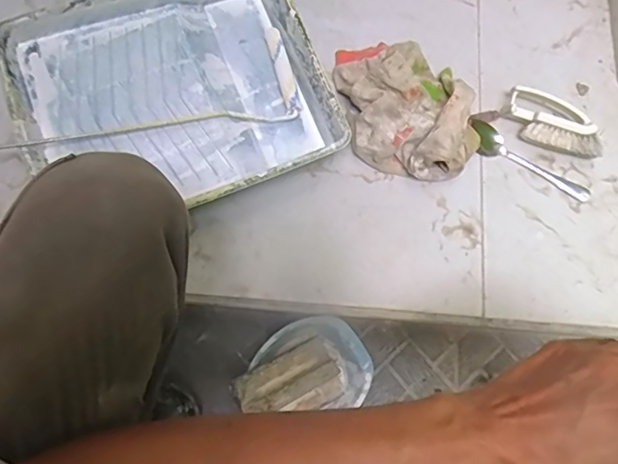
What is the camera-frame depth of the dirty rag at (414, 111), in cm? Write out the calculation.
Edges: (336, 90), (473, 90)
Real size across the line of sight ≈ 16.7 cm
Size in the image = 473 − 336 = 137 px
Focal length ≈ 530 px
Distance = focal length × real size ÷ size in the image = 530 × 16.7 ÷ 137 = 64.6 cm
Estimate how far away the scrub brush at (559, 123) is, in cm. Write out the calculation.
Edges: (503, 109), (602, 145)
Real size across the line of sight ≈ 13.1 cm
Size in the image = √((602 − 503)² + (145 − 109)²) = 105 px
Distance = focal length × real size ÷ size in the image = 530 × 13.1 ÷ 105 = 66.1 cm
